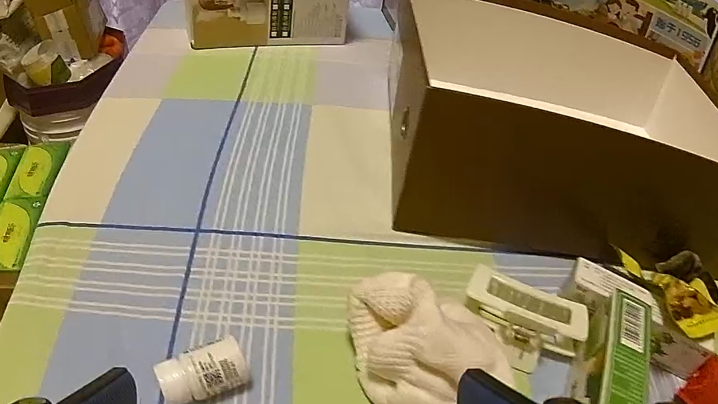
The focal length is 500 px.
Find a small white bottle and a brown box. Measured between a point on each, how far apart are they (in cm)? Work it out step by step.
Small white bottle: pixel (205, 371), depth ~ 24.7 cm
Brown box: pixel (543, 130), depth ~ 27.2 cm
Difference in the image plane ~ 24.1 cm
Depth difference = 27.2 - 24.7 = 2.5 cm
Distance = sqrt(difference in the image plane**2 + depth difference**2) = sqrt(24.1**2 + 2.5**2) = 24.2 cm
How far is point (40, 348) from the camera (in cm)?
27.4
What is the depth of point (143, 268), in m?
0.32
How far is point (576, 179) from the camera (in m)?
0.29
